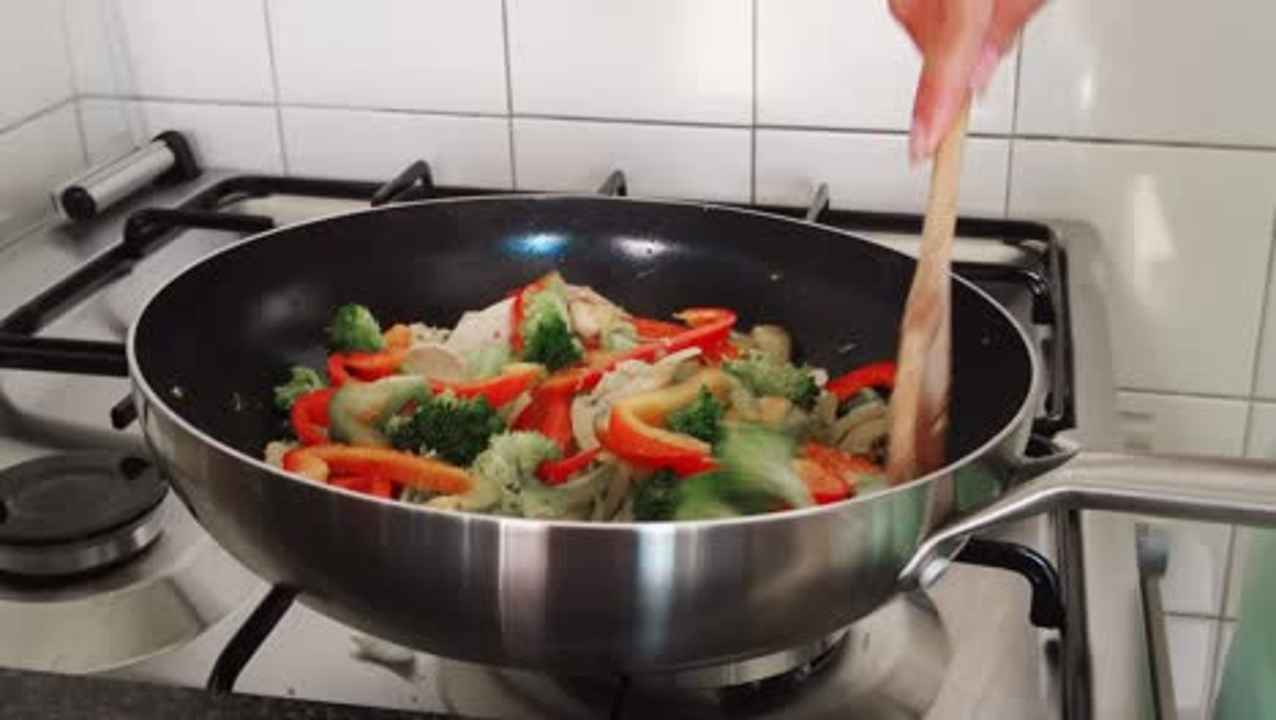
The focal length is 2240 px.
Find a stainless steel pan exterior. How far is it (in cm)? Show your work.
Location: (563, 560)
Edges: (145, 413), (1037, 470)
Size in pixels = √((1037 - 145)² + (470 - 413)²) = 894 px
Actual size ≈ 26.1 cm
Distance = focal length × actual size / size in pixels = 2240 × 26.1 / 894 = 65.4 cm
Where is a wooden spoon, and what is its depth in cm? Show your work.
Location: (928, 325)
Edges: (909, 478), (966, 102)
Size in pixels = √((966 - 909)² + (478 - 102)²) = 380 px
Actual size ≈ 12.0 cm
Distance = focal length × actual size / size in pixels = 2240 × 12.0 / 380 = 70.7 cm
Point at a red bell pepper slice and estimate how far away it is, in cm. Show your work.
Location: (647, 353)
Edges: (541, 388), (734, 317)
Size in pixels = √((734 - 541)² + (388 - 317)²) = 206 px
Actual size ≈ 7.8 cm
Distance = focal length × actual size / size in pixels = 2240 × 7.8 / 206 = 84.8 cm
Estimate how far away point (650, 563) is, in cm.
62.4
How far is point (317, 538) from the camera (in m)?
0.647
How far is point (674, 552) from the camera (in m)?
0.623
